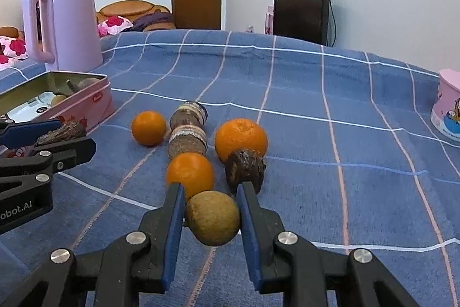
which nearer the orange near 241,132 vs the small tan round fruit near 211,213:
the small tan round fruit
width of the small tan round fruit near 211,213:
2.2 cm
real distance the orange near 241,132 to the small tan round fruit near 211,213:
11.8 cm
